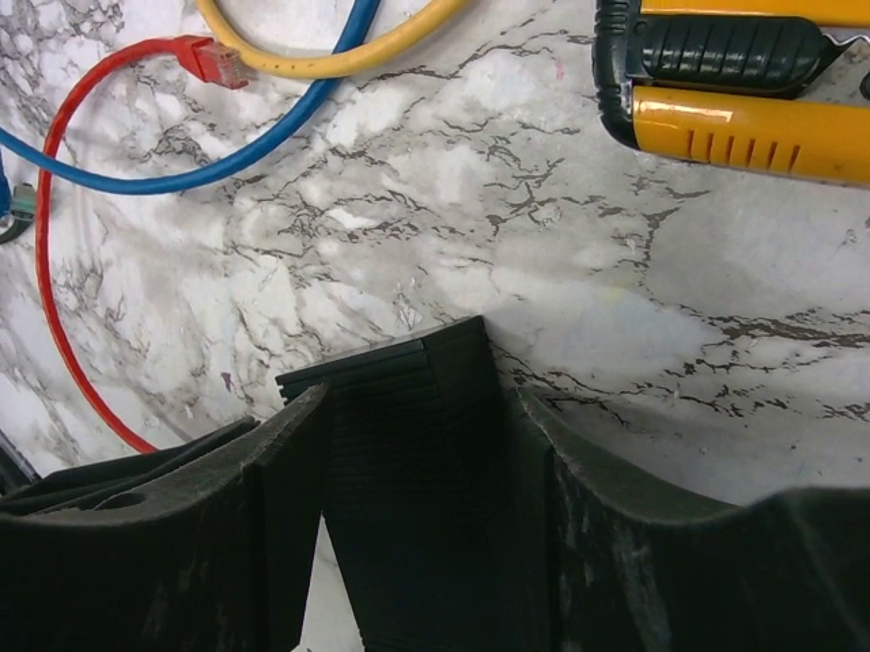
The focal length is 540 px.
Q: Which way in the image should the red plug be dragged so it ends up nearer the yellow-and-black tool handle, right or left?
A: right
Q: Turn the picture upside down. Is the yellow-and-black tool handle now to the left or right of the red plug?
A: left
